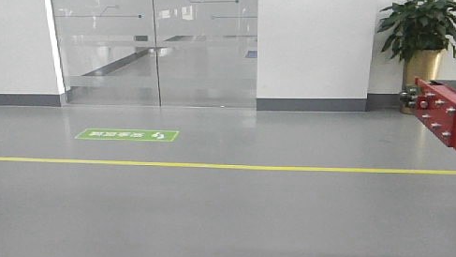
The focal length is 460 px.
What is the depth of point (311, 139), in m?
3.22
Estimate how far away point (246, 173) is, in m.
2.67
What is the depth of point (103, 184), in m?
2.56
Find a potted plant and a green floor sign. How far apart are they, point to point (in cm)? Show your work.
Potted plant: pixel (424, 24), depth ~ 336.5 cm
Green floor sign: pixel (94, 134), depth ~ 339.1 cm
Offset in the image plane ~ 251.8 cm
Depth offset = 339.1 - 336.5 = 2.6 cm
Straight-line distance = sqrt(offset in the image plane**2 + depth offset**2) = sqrt(251.8**2 + 2.6**2) = 251.8 cm
